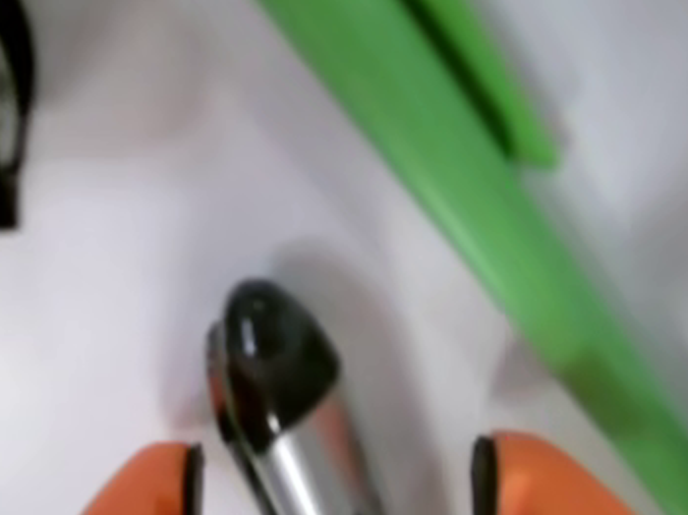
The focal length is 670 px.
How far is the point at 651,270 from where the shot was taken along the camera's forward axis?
0.239 ft

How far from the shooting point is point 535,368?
7.7 centimetres

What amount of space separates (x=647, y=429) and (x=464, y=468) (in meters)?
0.021

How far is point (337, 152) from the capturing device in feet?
0.197

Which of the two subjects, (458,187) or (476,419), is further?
(476,419)

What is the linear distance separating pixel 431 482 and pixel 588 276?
0.103ft

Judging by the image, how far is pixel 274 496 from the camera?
0.214 feet

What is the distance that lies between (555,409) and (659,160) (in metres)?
0.031

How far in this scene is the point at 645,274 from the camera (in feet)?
0.239

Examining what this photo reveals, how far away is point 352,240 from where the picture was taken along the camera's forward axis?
0.211ft

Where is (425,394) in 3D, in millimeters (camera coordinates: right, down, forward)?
(9, 15, 76)

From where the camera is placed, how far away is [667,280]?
0.074 m

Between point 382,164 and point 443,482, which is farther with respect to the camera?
point 443,482

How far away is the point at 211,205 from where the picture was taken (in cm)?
6.0

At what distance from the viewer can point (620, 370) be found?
2.89 inches

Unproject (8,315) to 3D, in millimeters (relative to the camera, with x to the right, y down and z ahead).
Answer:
(-32, 5, 60)

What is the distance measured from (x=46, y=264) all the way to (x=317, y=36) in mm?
31

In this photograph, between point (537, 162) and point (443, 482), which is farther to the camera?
point (443, 482)

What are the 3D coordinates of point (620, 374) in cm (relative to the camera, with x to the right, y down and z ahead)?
(2.9, 1.2, 7.4)

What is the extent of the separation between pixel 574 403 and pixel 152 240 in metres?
0.052

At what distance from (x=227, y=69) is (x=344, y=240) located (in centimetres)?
1.9
